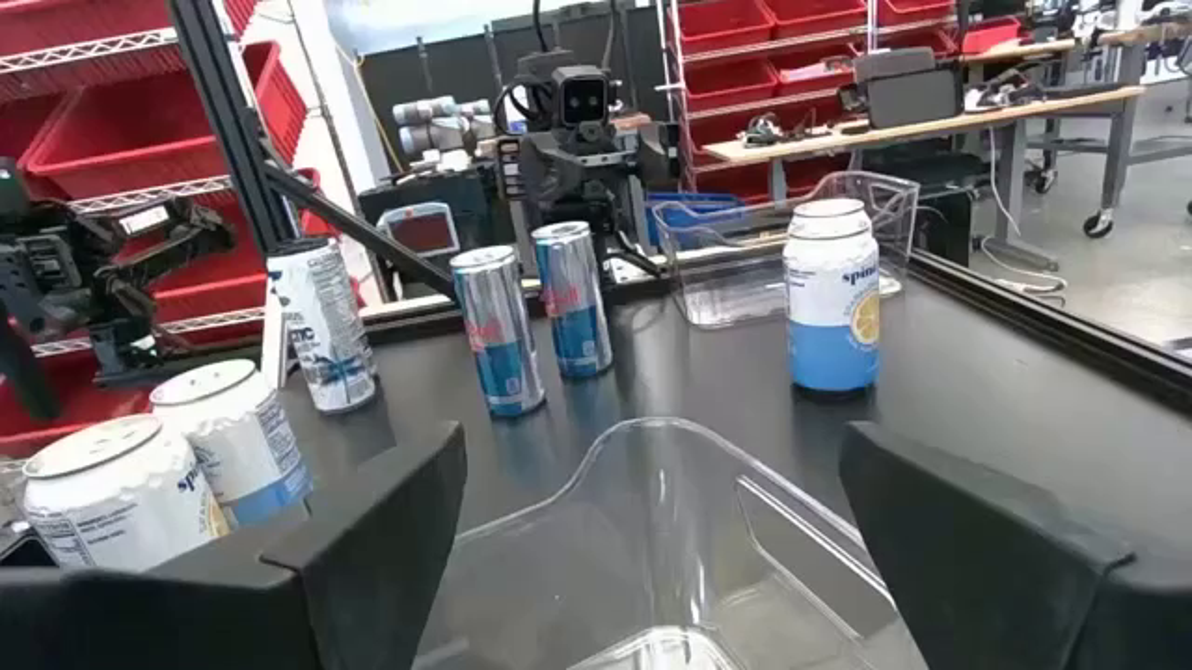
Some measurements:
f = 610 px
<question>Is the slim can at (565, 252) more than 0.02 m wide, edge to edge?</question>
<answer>Yep.</answer>
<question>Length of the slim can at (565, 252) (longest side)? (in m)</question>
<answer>0.14 m.</answer>
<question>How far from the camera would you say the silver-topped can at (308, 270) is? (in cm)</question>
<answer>56 cm.</answer>
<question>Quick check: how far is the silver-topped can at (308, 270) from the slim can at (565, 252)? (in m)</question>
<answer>0.24 m.</answer>
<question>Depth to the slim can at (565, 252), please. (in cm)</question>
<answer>53 cm.</answer>
